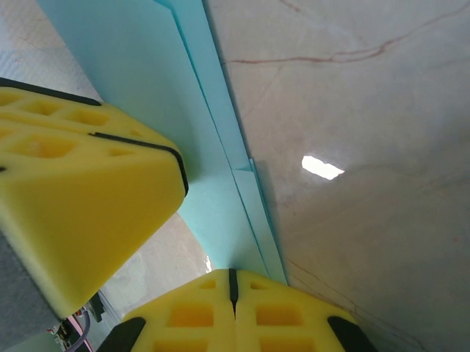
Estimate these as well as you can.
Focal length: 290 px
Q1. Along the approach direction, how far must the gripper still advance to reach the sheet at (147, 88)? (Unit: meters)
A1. 0.020 m forward.

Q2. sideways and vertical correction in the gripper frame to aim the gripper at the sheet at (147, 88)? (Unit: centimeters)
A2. You'd move 2.7 cm to the left and 5.8 cm up.

